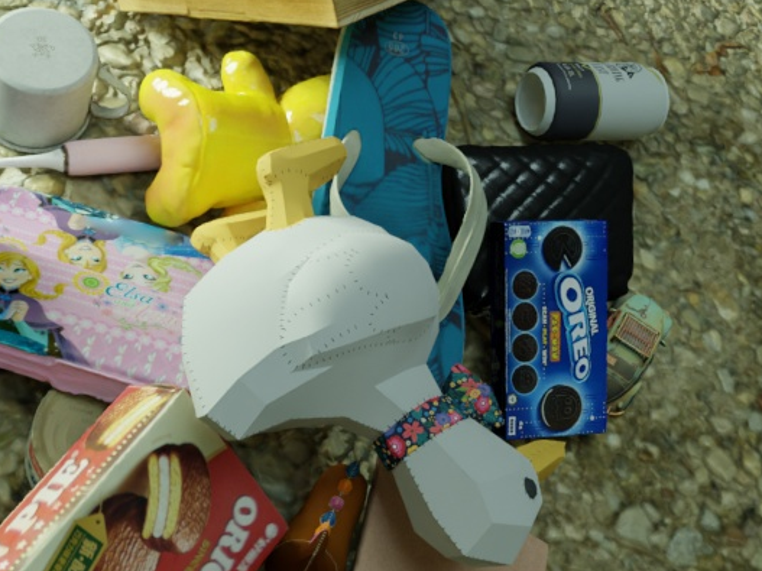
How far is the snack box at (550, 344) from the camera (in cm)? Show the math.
Endpoints: (555, 220), (555, 439)
Actual size ≈ 15.2 cm
Size in pixels = 439 − 220 = 219 px
Focal length ≈ 1330 px
Distance from the camera = focal length × actual size / size in pixels = 1330 × 15.2 / 219 = 92.3 cm
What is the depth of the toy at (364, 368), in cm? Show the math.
Endpoints: (440, 138), (442, 555)
Actual size ≈ 24.4 cm
Size in pixels = √((442 − 440)² + (555 − 138)²) = 417 px
Distance from the camera = focal length × actual size / size in pixels = 1330 × 24.4 / 417 = 77.8 cm
